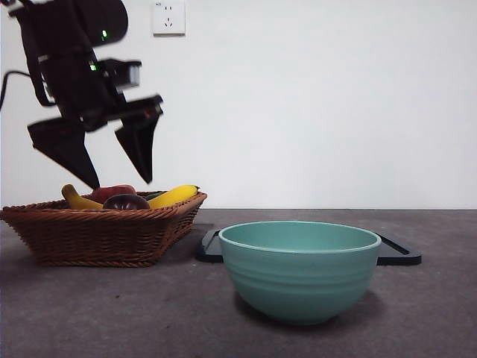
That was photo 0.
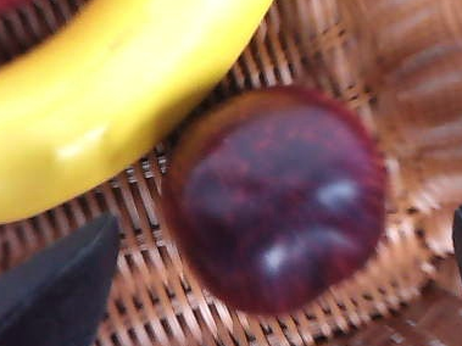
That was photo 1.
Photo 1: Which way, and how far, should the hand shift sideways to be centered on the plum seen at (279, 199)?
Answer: left: 0.3 cm
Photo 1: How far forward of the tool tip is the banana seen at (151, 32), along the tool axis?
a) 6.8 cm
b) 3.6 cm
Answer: b
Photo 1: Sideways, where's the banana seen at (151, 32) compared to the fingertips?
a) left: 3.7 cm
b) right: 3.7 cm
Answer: a
